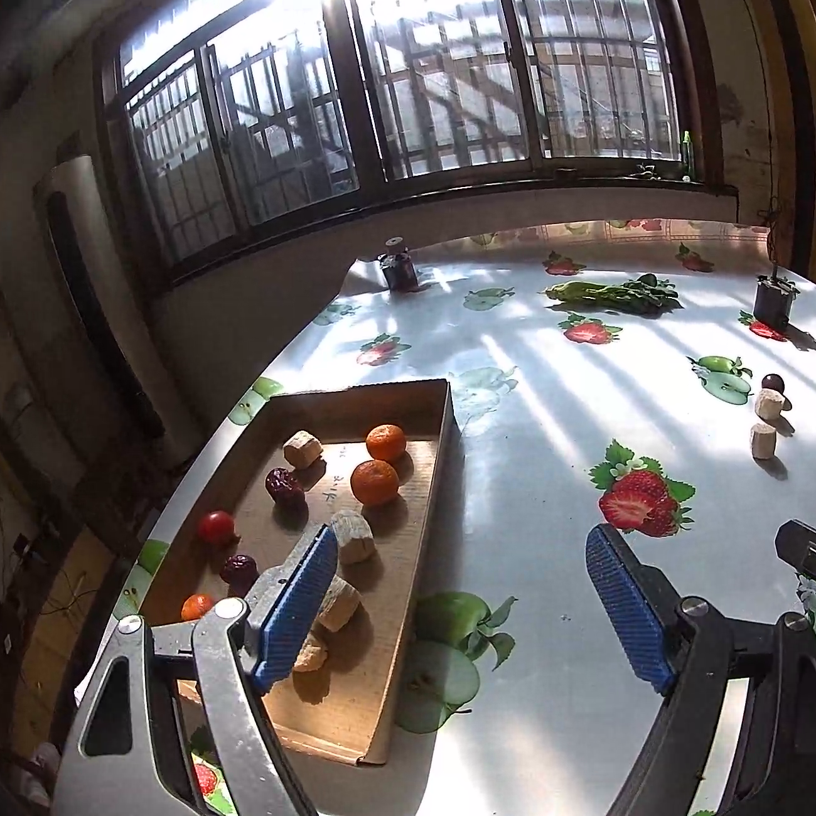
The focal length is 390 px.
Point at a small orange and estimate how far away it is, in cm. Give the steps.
Pixel: (375, 483)
Edge pixels: (351, 490), (396, 475)
Size in pixels = √((396 − 351)² + (490 − 475)²) = 47 px
Actual size ≈ 3.5 cm
Distance from the camera = focal length × actual size ÷ size in pixels = 390 × 3.5 ÷ 47 = 29.0 cm
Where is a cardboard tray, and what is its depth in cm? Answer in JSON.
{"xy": [332, 712], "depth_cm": 16.3}
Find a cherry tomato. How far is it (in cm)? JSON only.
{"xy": [214, 531], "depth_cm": 25.7}
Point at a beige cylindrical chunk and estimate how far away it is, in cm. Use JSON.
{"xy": [762, 434], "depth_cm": 23.7}
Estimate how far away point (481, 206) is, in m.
1.165
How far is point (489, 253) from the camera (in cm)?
69.2
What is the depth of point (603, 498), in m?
0.256
